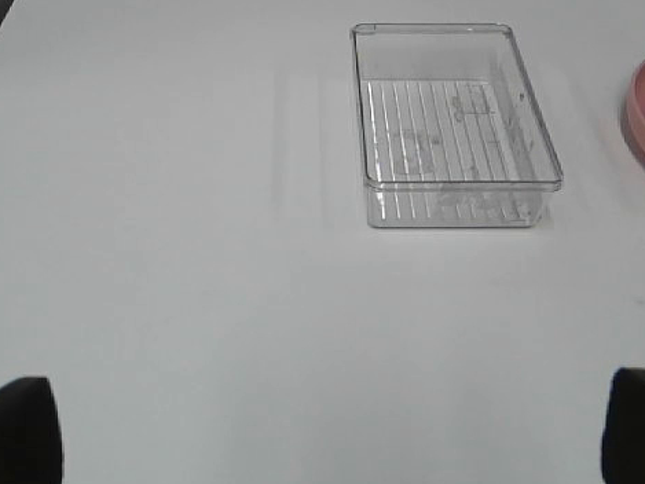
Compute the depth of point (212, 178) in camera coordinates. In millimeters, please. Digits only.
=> 512
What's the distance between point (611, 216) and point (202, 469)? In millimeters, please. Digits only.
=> 334
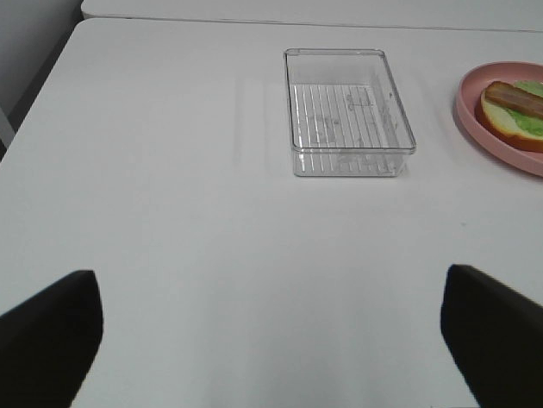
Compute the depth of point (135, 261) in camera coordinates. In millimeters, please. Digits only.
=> 406
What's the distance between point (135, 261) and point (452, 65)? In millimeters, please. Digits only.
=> 524
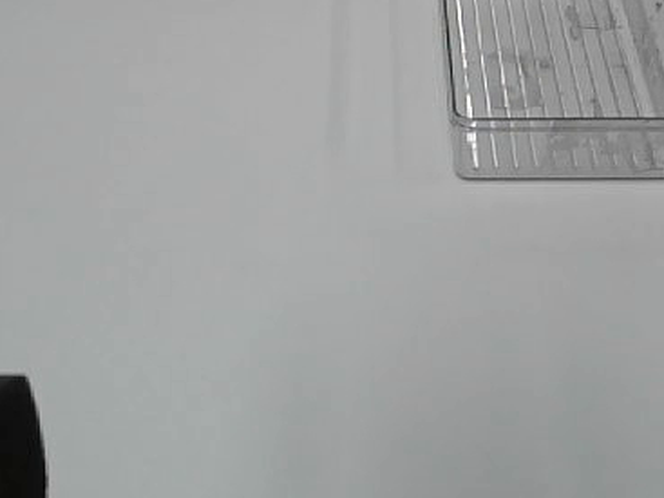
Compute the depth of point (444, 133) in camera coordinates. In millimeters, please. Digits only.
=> 499
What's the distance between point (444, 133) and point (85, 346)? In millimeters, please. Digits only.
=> 220
